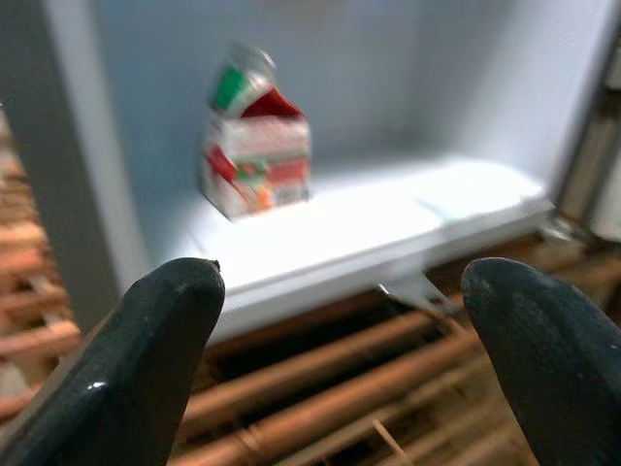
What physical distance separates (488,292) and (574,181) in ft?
1.075

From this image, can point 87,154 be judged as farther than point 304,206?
No

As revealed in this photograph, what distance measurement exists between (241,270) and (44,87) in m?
0.134

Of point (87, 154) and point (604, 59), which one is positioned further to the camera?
point (604, 59)

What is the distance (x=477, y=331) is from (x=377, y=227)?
0.198 m

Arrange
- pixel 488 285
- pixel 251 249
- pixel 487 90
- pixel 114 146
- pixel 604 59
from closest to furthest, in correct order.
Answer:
pixel 488 285
pixel 114 146
pixel 251 249
pixel 604 59
pixel 487 90

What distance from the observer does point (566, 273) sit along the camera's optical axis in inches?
13.56

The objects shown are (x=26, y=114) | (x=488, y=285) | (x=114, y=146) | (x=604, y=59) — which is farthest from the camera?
(x=604, y=59)

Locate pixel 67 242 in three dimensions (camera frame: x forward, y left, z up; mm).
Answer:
(177, 112, -4)

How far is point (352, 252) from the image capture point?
273 mm

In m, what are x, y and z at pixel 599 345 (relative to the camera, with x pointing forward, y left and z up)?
(0.061, -0.044, -0.017)

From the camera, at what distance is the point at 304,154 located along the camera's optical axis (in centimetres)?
31.4

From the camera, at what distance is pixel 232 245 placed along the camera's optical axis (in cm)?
26.1

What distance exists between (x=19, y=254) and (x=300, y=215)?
0.219 meters

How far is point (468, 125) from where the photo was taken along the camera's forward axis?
0.412 metres

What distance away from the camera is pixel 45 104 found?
15.2 cm

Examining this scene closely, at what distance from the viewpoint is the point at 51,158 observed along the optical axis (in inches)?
6.32

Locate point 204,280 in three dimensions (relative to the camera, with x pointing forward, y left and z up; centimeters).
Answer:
(8.7, 2.4, -1.0)

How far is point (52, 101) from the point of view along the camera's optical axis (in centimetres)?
15.3

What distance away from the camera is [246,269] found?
0.796ft

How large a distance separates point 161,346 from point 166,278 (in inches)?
0.63

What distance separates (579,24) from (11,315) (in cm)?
47.4
